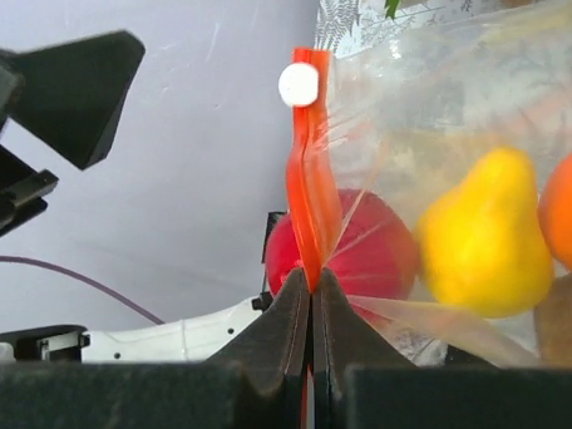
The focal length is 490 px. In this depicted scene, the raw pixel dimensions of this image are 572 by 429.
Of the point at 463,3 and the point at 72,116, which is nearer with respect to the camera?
the point at 72,116

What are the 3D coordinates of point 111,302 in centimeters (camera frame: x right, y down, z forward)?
(-27.9, 14.2, 80.6)

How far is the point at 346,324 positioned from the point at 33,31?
69.2 cm

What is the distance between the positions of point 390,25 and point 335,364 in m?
0.584

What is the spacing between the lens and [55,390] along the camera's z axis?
0.112 feet

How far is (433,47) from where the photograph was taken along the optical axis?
0.402m

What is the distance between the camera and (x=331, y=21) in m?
0.716

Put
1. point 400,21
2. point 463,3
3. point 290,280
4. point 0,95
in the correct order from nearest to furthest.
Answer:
point 290,280
point 0,95
point 463,3
point 400,21

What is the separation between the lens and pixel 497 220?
232 mm

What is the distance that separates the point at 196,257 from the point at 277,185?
0.186 m

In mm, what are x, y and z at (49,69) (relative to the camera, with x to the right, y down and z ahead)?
(-110, -68, 236)

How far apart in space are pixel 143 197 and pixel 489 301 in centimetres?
62.9

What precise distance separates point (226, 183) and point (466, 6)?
0.469 m

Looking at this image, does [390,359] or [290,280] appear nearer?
[390,359]

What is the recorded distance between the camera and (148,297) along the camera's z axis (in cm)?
82.8

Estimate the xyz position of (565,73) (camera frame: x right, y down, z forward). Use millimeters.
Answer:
(180, -91, 305)

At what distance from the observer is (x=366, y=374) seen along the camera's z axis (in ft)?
0.112

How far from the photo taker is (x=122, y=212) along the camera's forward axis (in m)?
0.765

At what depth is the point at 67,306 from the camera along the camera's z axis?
77.8 centimetres

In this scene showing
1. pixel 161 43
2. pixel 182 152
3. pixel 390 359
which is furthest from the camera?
pixel 182 152

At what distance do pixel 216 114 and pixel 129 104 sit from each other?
0.425 feet

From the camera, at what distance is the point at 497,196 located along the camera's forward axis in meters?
0.238

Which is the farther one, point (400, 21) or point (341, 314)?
point (400, 21)
